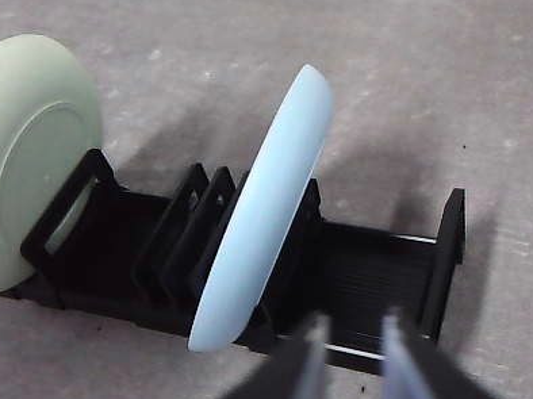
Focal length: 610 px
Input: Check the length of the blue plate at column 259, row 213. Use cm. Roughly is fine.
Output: 17
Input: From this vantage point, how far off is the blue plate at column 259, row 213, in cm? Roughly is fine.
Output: 31
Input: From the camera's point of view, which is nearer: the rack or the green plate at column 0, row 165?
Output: green plate
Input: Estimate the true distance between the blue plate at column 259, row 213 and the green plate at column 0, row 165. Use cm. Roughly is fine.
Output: 20
